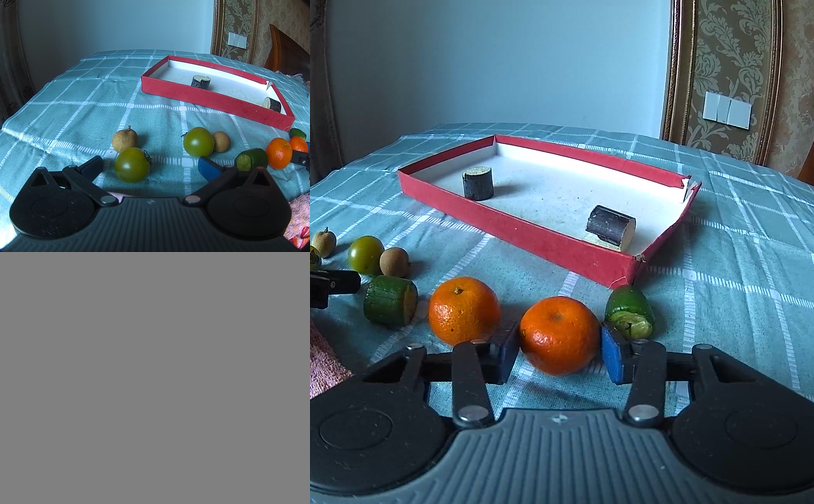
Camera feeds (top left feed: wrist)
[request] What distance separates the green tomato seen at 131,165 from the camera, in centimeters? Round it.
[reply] 12
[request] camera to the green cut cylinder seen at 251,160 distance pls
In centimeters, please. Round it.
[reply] 12
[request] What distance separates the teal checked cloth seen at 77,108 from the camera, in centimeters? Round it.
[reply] 24
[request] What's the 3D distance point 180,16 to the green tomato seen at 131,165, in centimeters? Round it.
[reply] 89
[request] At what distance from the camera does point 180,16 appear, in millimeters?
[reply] 679
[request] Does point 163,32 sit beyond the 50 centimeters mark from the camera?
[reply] Yes
